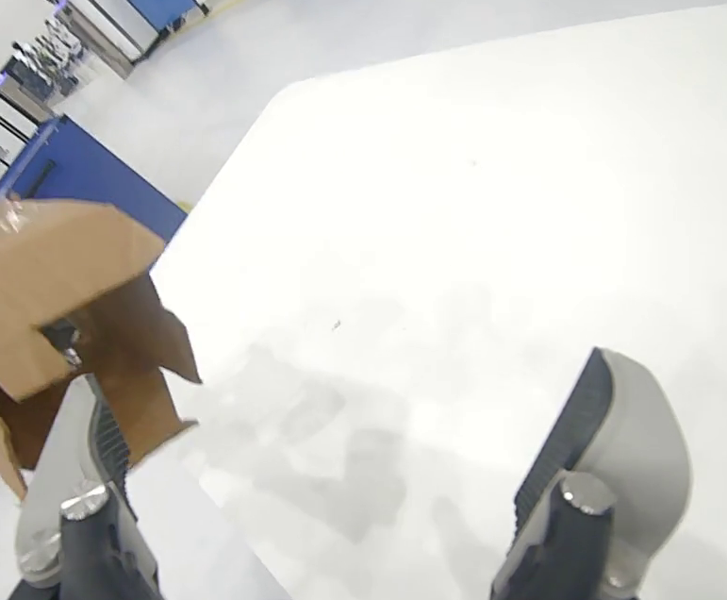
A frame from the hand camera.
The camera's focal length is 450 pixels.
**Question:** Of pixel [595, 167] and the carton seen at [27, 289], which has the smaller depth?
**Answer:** the carton seen at [27, 289]

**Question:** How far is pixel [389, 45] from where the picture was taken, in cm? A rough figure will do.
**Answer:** roughly 223 centimeters

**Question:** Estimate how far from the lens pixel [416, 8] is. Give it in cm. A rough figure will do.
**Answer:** roughly 229 centimeters

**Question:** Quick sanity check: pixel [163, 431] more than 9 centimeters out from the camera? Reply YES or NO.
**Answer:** YES

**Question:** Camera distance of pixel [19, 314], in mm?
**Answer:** roughly 141 millimeters

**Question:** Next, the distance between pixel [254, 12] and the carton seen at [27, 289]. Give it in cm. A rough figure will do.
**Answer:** roughly 451 centimeters

